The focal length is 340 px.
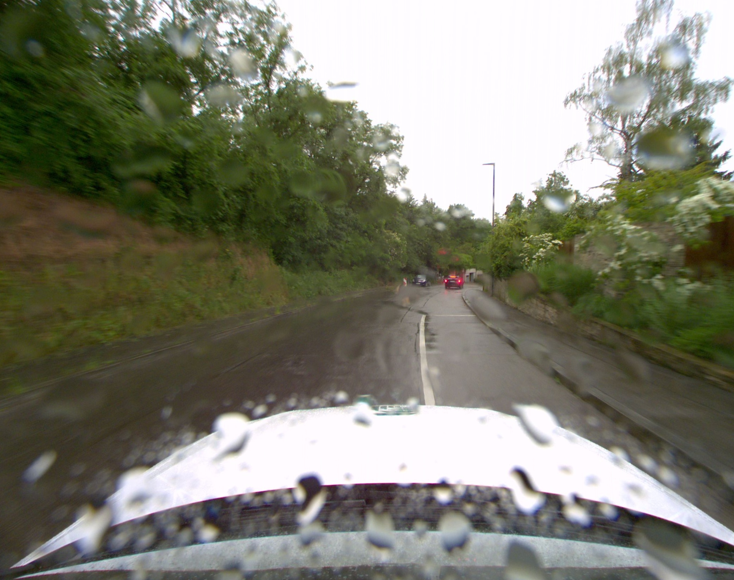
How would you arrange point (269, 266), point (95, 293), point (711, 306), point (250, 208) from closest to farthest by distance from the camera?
point (711, 306), point (95, 293), point (250, 208), point (269, 266)

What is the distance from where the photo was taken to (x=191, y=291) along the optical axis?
10.3 metres

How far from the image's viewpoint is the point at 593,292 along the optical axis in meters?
8.36

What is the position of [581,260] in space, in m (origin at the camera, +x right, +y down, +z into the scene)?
(6.77, -0.91, 10.34)

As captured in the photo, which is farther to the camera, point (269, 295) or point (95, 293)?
point (269, 295)

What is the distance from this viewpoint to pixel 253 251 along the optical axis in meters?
16.1

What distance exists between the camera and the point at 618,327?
6.14m

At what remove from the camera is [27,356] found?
5853 mm

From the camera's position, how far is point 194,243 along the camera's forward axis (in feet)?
39.7

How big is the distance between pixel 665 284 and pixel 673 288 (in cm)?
16

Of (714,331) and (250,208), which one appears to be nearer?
(714,331)

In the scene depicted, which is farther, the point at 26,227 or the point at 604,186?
the point at 604,186

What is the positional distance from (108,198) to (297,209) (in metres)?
9.83

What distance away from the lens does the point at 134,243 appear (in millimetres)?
9182

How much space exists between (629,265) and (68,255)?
12087 millimetres

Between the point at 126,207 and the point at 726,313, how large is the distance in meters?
12.7

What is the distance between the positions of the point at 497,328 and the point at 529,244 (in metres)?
7.16

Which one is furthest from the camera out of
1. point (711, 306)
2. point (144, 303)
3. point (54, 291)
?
point (144, 303)

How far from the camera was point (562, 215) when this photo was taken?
17289mm

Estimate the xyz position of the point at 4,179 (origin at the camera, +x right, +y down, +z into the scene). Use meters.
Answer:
(-6.98, -2.11, 6.83)

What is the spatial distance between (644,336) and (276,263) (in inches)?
674

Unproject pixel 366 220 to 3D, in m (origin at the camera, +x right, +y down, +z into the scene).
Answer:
(0.00, -6.70, 32.89)

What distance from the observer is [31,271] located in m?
6.63
